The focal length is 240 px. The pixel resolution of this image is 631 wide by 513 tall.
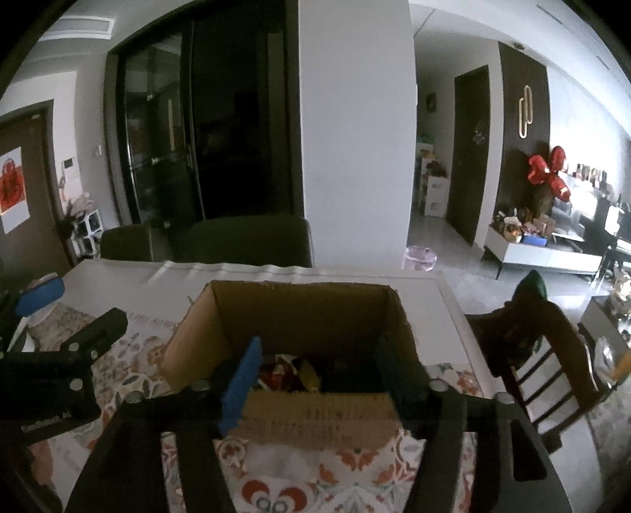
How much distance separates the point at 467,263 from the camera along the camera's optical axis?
2089 millimetres

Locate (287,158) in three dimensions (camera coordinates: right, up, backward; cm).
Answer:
(-18.7, 66.1, -130.9)

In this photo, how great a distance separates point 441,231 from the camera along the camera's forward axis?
279.2cm

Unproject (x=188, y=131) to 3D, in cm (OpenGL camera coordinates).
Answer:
(-84.1, 89.9, -120.5)

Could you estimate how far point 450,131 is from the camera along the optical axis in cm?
260.9

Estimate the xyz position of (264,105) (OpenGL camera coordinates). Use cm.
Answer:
(-33.4, 100.3, -119.3)

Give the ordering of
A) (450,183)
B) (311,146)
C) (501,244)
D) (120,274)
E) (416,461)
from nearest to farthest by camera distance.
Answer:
(416,461) → (120,274) → (311,146) → (501,244) → (450,183)

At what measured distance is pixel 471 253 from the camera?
2.26 meters

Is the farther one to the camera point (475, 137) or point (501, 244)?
point (475, 137)

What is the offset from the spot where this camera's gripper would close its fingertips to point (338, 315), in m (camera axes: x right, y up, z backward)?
(0.023, -0.018, -0.171)

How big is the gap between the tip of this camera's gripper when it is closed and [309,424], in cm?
11.5

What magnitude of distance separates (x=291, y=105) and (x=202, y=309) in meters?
1.17

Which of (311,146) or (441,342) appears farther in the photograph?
(311,146)

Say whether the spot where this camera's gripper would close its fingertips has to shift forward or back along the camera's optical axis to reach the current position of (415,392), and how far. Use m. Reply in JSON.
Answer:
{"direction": "back", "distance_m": 0.060}

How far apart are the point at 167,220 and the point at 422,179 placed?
3.26m

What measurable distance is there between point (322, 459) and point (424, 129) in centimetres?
446.5

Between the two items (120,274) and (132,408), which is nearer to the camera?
(132,408)

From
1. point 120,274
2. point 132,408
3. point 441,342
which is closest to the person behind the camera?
point 132,408

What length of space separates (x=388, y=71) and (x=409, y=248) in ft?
4.12

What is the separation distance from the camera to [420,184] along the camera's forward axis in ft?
10.55

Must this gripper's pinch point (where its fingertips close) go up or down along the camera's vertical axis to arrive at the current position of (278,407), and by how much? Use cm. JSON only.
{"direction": "down", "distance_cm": 7.2}

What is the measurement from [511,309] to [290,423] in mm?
549

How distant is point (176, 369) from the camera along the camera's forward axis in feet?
0.64

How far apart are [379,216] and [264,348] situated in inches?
44.64

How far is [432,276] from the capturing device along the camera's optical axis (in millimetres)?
566

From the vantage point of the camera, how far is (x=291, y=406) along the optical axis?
0.554 feet

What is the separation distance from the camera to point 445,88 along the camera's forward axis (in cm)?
240.8
